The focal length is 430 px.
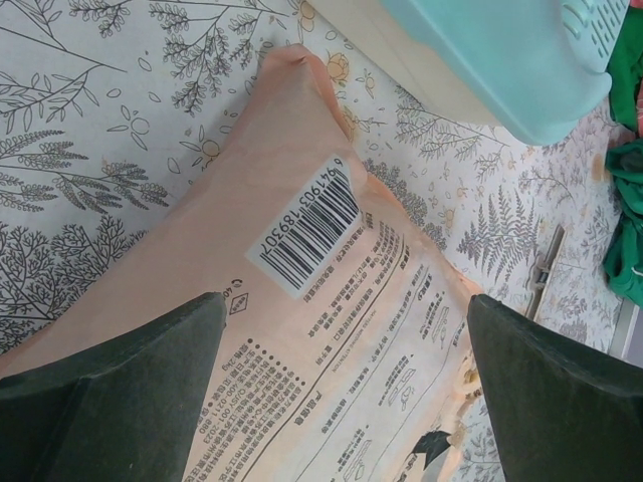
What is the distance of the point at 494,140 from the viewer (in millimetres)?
404

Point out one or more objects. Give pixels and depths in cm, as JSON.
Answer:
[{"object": "peach-pink litter bag", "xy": [327, 281], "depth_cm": 20.4}, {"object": "small clip", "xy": [542, 270], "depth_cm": 49.2}]

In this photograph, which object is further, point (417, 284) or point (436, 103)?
point (436, 103)

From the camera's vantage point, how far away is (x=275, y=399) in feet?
0.63

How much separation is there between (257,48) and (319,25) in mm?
49

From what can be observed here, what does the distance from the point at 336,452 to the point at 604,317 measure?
625 mm

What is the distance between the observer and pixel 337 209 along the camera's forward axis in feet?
0.69

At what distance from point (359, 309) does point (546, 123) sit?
0.571 ft

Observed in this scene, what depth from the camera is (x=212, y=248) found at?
0.19 m

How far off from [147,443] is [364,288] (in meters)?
0.13

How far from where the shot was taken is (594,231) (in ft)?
1.91

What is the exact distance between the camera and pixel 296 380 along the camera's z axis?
0.20 meters

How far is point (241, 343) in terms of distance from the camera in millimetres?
183

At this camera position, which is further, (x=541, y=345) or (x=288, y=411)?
(x=288, y=411)

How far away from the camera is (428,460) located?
30.0cm

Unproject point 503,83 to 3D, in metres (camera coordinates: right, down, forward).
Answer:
(0.102, -0.088, 0.234)

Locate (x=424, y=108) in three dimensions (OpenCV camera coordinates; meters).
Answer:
(0.082, -0.105, 0.338)

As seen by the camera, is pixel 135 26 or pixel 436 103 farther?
pixel 436 103
